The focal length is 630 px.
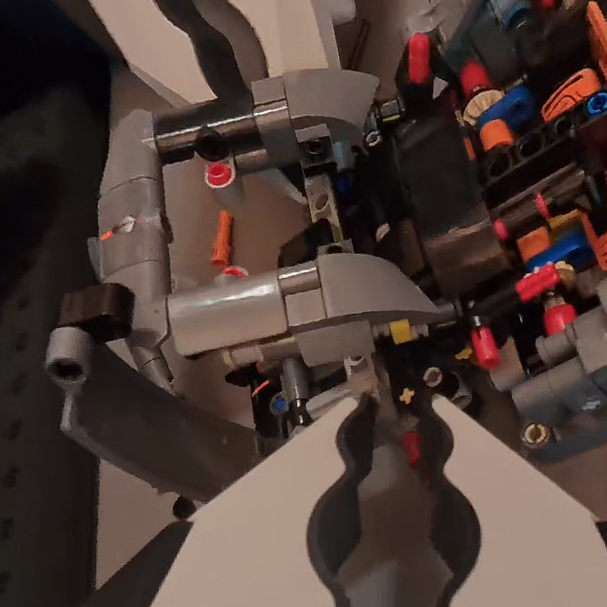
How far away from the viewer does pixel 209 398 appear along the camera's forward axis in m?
0.238

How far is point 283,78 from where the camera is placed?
175 mm

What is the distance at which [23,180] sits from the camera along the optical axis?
0.369 metres

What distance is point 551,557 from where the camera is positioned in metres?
0.078

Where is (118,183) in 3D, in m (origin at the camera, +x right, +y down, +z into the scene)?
(-0.041, -0.024, 0.166)

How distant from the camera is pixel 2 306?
0.330 m

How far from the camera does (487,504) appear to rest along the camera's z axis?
9.0cm

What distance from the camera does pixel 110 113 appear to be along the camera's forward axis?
1.273 feet

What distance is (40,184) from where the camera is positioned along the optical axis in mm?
357

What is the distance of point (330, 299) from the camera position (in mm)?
130
